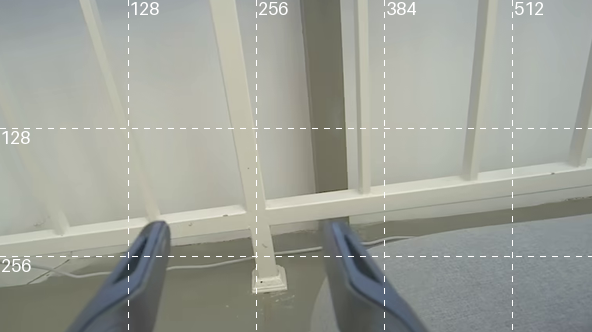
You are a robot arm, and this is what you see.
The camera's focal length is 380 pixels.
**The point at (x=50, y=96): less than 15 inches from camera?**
nope

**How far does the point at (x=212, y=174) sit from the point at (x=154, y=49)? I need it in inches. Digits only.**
12.7

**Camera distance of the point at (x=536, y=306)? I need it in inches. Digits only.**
12.5

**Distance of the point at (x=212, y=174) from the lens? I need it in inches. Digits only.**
37.5

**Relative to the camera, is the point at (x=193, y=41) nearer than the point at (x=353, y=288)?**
nope

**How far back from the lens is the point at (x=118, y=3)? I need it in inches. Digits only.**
30.9

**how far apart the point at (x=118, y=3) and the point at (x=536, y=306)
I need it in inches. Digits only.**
33.9

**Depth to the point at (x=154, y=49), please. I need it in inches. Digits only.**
32.7

